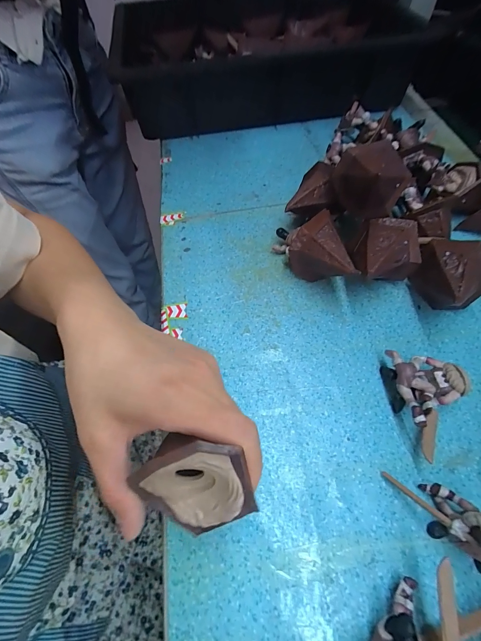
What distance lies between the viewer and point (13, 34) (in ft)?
1.28

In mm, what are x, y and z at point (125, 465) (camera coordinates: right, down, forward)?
(-62, 78, 163)

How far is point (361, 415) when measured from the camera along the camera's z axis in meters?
0.25

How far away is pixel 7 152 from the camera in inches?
18.02

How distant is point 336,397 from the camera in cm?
25.7

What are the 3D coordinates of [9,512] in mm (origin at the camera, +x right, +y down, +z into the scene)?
(-116, 96, 150)

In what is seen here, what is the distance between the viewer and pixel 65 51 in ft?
1.46

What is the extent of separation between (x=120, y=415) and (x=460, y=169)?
0.43 m

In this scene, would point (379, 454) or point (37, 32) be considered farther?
point (37, 32)

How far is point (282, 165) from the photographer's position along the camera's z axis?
17.08 inches

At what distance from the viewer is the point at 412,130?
39.2 centimetres

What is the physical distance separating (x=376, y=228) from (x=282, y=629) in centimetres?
31.9

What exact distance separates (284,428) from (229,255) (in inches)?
7.66

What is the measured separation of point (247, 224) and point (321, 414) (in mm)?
234

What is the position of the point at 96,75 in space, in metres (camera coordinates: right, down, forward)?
(-0.249, -0.422, 0.531)

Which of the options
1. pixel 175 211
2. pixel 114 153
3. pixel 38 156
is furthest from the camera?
pixel 114 153

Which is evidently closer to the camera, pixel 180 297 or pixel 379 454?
pixel 379 454

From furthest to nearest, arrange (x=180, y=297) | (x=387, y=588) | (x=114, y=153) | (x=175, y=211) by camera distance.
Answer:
1. (x=114, y=153)
2. (x=175, y=211)
3. (x=180, y=297)
4. (x=387, y=588)

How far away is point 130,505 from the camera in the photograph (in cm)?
16.1

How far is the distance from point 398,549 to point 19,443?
251 millimetres

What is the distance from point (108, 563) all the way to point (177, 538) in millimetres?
146

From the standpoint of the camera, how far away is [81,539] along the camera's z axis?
0.28 meters

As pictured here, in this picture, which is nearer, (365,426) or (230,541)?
(230,541)
